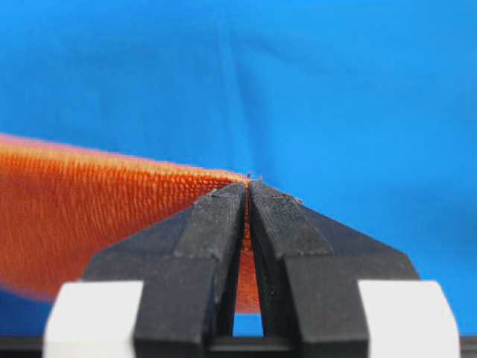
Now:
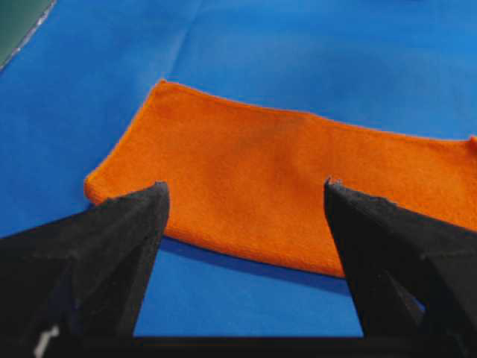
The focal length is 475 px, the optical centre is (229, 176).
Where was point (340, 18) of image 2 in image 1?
[97, 0]
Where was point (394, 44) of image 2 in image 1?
[164, 21]
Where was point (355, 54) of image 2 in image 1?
[121, 48]
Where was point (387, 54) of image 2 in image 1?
[157, 39]
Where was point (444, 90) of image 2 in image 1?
[226, 71]
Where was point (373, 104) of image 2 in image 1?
[148, 115]
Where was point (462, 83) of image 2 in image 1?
[245, 56]
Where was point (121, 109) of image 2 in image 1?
out of view
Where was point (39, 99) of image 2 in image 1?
out of view
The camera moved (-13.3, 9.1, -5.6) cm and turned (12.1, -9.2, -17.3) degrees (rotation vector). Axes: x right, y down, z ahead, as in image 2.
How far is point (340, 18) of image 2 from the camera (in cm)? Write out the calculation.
Match in image 1: (97, 0)
Lens distortion: small
Corrected for the turn = (97, 0) rotated by (-12.1, 9.2, 17.3) degrees = (219, 91)
Parallax in x = 219 - 340 = -121 px
Pixels from centre = 219 - 229 = -10 px
Depth = (focal length × move right - pixels from centre × move ahead) / parallax = (475 × (-13.3) - (-10) × (-5.6)) / (-121) = (-6317.5 - 56) / (-121) = -6373.5 / (-121) = 52.7 cm
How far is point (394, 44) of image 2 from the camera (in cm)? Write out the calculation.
Match in image 1: (164, 21)
Lens distortion: small
Corrected for the turn = (164, 21) rotated by (-12.1, 9.2, 17.3) degrees = (273, 125)
Parallax in x = 273 - 394 = -121 px
Pixels from centre = 273 - 229 = 44 px
Depth = (focal length × move right - pixels from centre × move ahead) / parallax = (475 × (-13.3) - 44 × (-5.6)) / (-121) = (-6317.5 - (-246.4)) / (-121) = -6071.1 / (-121) = 50.2 cm
